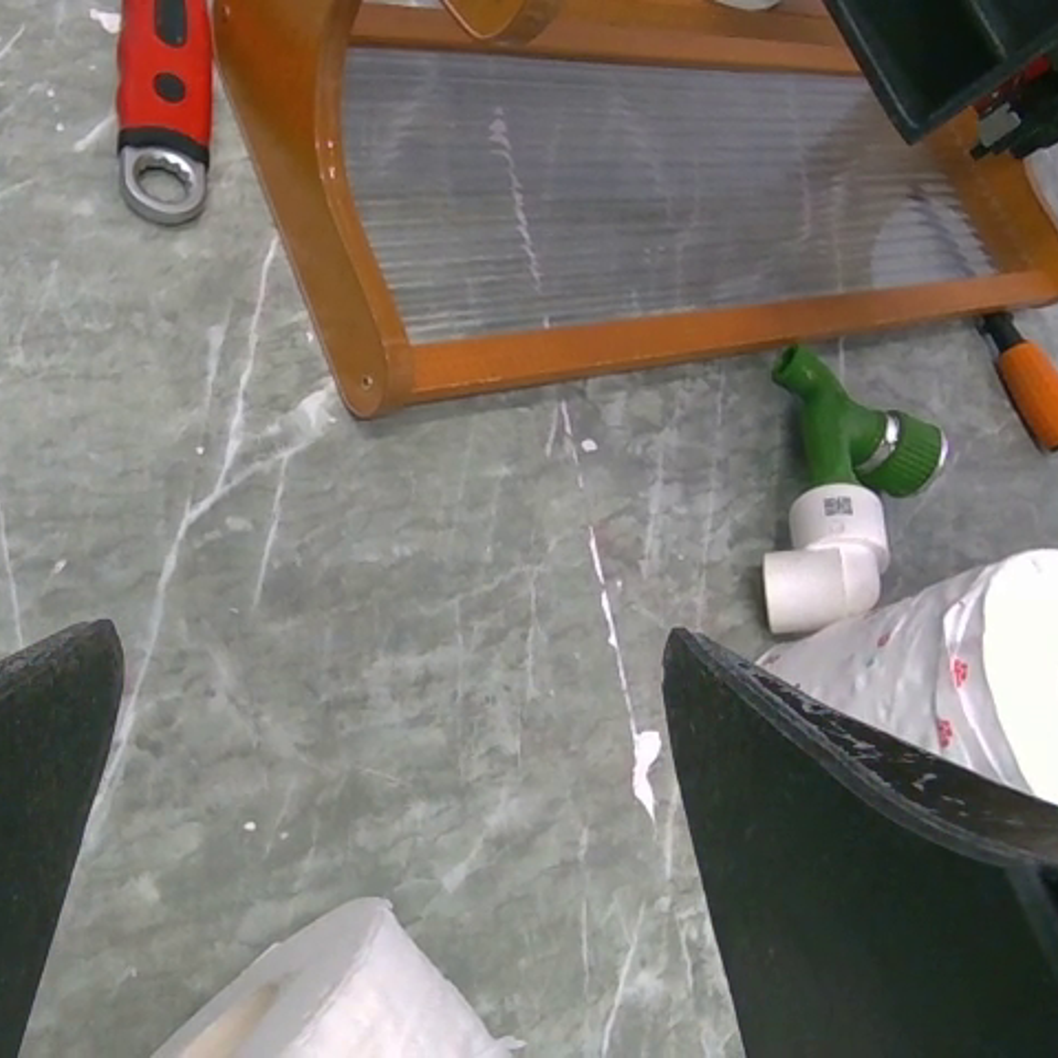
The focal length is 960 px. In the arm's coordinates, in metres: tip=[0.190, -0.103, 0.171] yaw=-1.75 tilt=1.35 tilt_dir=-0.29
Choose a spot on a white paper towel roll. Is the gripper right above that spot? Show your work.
White paper towel roll: at (1017, 671)
Where the gripper would land: (167, 801)
Offset right in the picture ≈ 0.226 m
Offset up in the picture ≈ 0.040 m
Picture right, in the arm's axes = (cos(yaw), sin(yaw)) = (cos(-1.75), sin(-1.75)) = (-0.178, -0.984)
Picture up, in the arm's axes = (-sin(yaw), cos(yaw)) = (0.984, -0.178)
Move = offset right × picture right + offset up × picture up = 0.226 × (-0.178, -0.984) + 0.040 × (0.984, -0.178) = (-0.001, -0.230) m
New position = tip + move = (0.190, -0.103) + (-0.001, -0.230) = (0.189, -0.333) m
Distance to move = √((-0.001)² + (-0.230)²) = 0.230 m
Lined up (within 0.02 m)? 0.230 ≥ 0.02, so no
